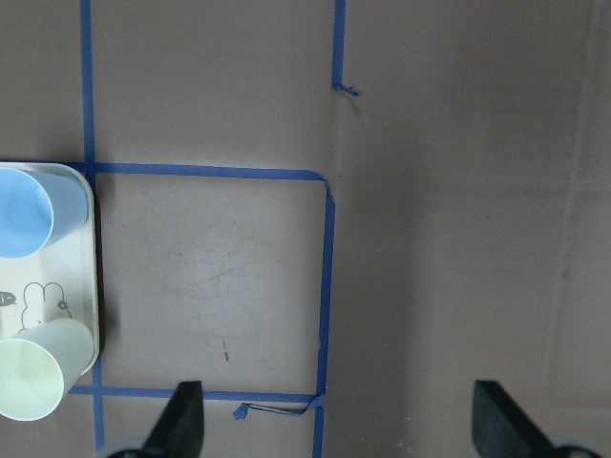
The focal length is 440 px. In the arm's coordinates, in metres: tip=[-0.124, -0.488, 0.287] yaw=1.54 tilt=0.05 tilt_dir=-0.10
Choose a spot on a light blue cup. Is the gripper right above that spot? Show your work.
Light blue cup: at (26, 221)
Where the gripper would land: (321, 243)
Gap right in the image ≈ -0.293 m
Gap up in the image ≈ 0.026 m
Image right, in the arm's axes = (cos(yaw), sin(yaw)) = (cos(1.54), sin(1.54)) = (0.031, 1.000)
Image up, in the arm's axes = (-sin(yaw), cos(yaw)) = (-1.000, 0.031)
Move = gap right × image right + gap up × image up = -0.293 × (0.031, 1.000) + 0.026 × (-1.000, 0.031) = (-0.035, -0.292) m
New position = tip + move = (-0.124, -0.488) + (-0.035, -0.292) = (-0.159, -0.780) m
Distance to move = √((-0.035)² + (-0.292)²) = 0.294 m
Lined up (within 0.02 m)? 0.294 ≥ 0.02, so no
